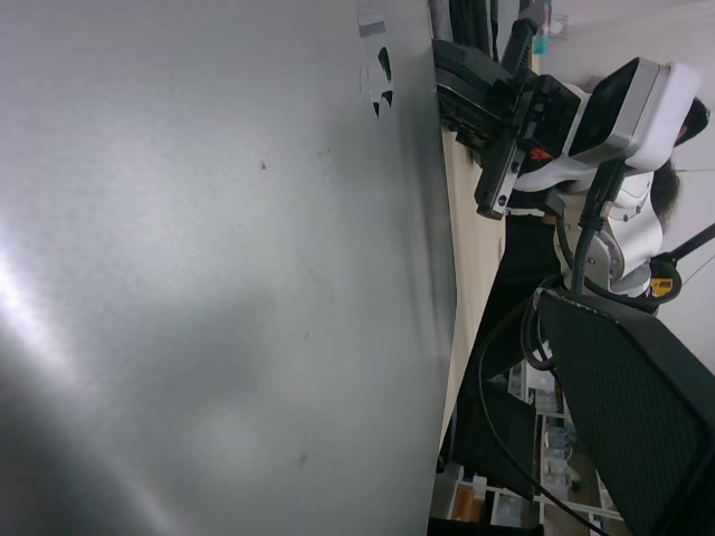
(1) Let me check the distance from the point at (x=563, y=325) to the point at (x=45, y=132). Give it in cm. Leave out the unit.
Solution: 10.3
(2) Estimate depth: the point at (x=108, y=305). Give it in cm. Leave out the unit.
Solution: 8.1
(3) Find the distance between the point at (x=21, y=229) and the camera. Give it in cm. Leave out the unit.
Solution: 6.9
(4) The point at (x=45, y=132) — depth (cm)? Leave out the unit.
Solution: 7.1
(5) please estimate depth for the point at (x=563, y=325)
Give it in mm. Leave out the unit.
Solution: 90
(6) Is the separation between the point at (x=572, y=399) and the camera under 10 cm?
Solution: Yes
